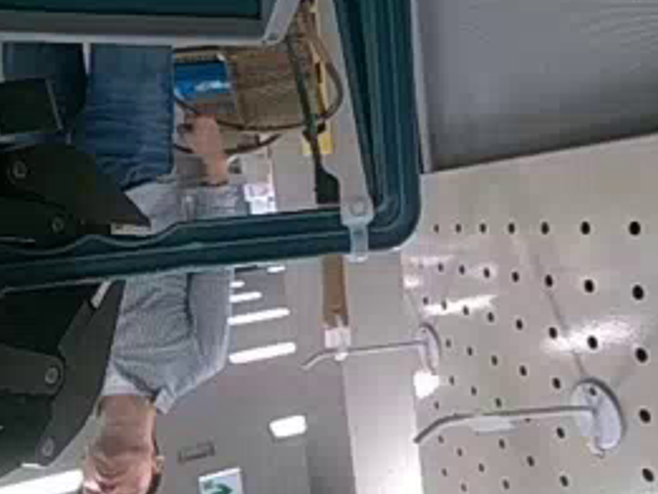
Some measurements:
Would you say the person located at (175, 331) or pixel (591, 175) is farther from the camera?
The person located at (175, 331), it's more distant.
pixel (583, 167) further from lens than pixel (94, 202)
Yep
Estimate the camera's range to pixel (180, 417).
Roughly 324.2 cm from the viewpoint.
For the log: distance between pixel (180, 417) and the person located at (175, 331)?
Roughly 209.4 cm in a straight line.
